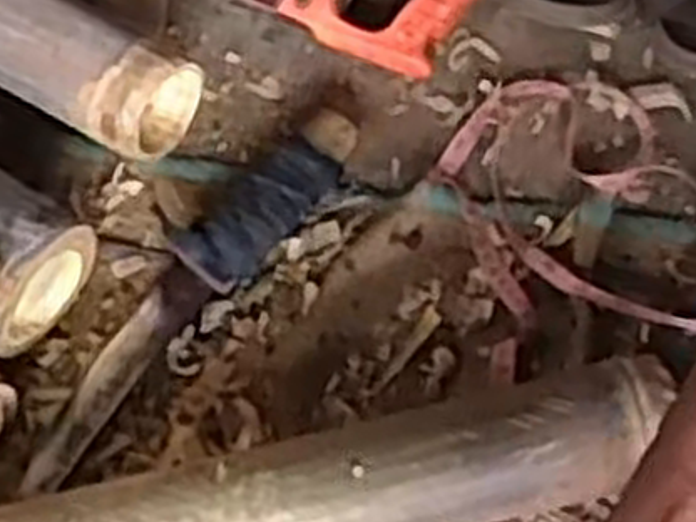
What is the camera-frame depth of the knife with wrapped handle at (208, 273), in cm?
75.6
